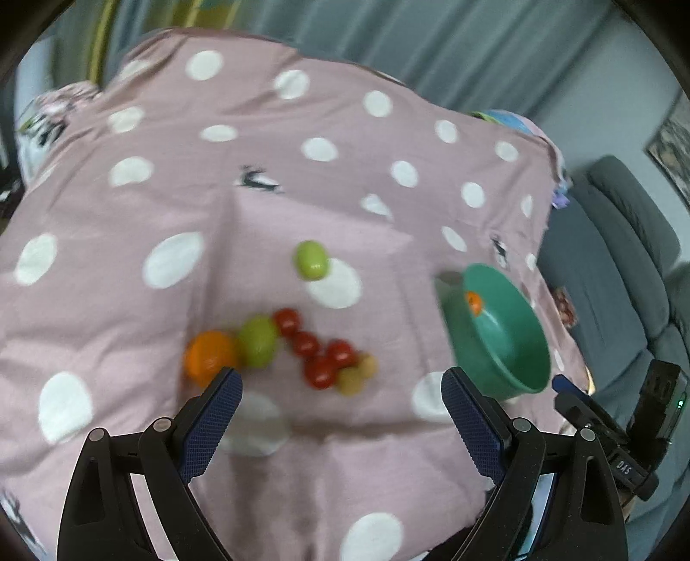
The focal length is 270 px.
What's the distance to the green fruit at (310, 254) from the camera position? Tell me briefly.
Roughly 0.29 meters.

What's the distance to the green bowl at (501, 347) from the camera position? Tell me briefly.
Roughly 0.39 meters.

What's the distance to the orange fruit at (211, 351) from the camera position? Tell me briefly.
Roughly 0.18 meters.

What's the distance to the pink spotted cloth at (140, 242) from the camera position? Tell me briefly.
Roughly 0.22 meters.

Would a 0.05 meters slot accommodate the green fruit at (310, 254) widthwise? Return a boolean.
True

